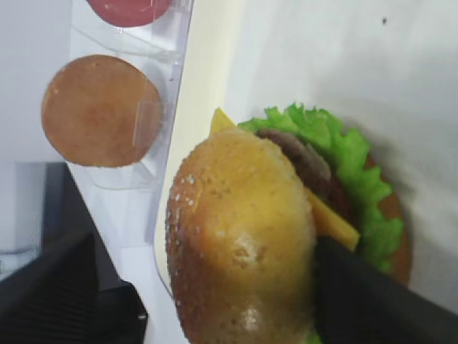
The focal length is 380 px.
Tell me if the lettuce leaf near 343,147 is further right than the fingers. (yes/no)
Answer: yes
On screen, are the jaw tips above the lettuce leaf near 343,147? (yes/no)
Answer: no
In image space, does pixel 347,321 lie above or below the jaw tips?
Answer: below
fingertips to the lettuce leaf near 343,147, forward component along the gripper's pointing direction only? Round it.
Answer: about 0.04 meters
